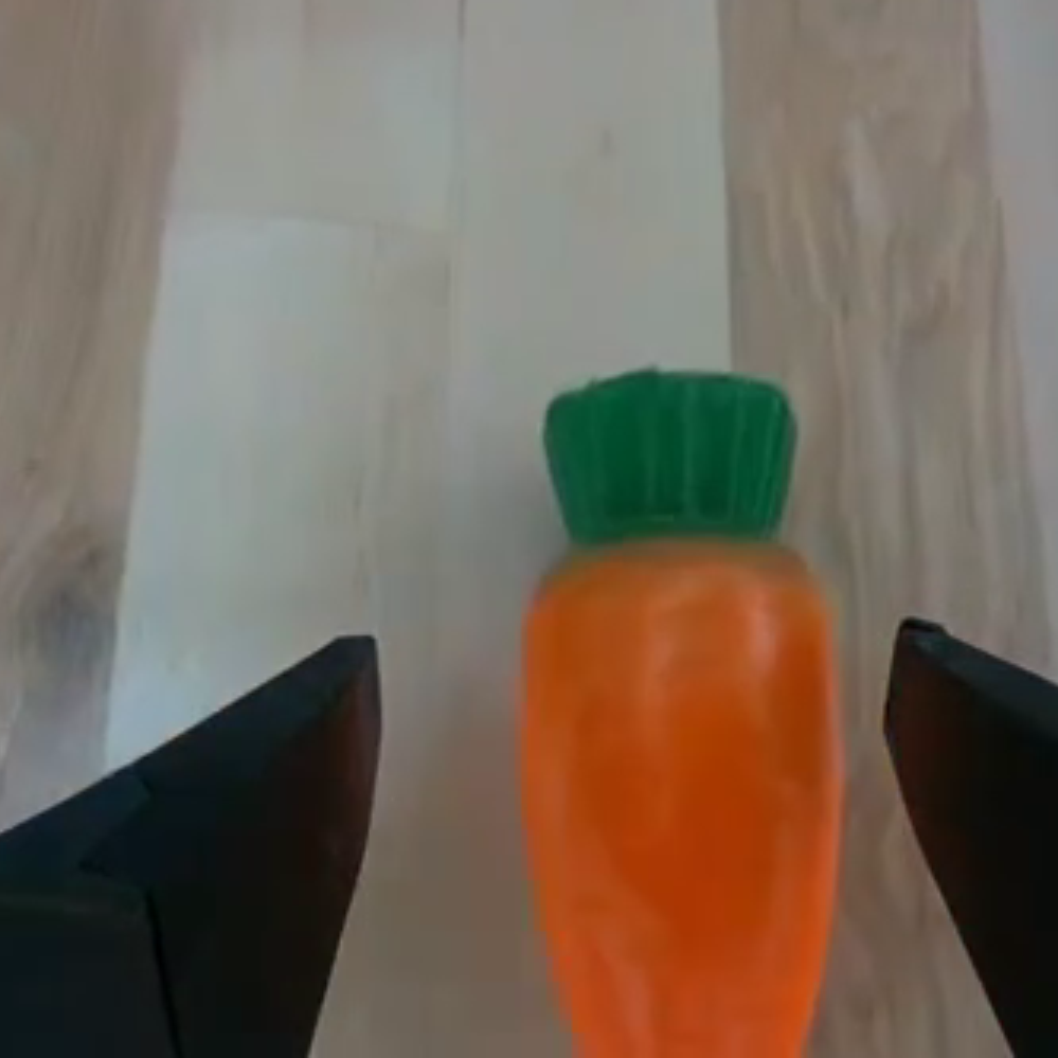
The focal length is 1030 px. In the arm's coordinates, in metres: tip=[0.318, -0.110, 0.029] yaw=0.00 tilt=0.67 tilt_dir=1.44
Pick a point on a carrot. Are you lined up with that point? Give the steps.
Carrot: at (678, 713)
Going straight down, the gripper lands at: (622, 680)
Error right in the picture ≈ 0.006 m
Error up in the picture ≈ -0.003 m
Picture right, in the arm's axes = (cos(yaw), sin(yaw)) = (cos(0.00), sin(0.00)) = (1.000, 0.000)
Picture up, in the arm's axes = (-sin(yaw), cos(yaw)) = (0.000, 1.000)
Move = error right · picture right + error up · picture up = 0.006 · (1.000, 0.000) + (-0.003) · (0.000, 1.000) = (0.006, -0.003) m
Goal = tip + move = (0.318, -0.110) + (0.006, -0.003) = (0.324, -0.113) m
Length of the move = √(0.006² + (-0.003)²) = 0.007 m
Lined up (within 0.02 m)? 0.007 < 0.02, so yes
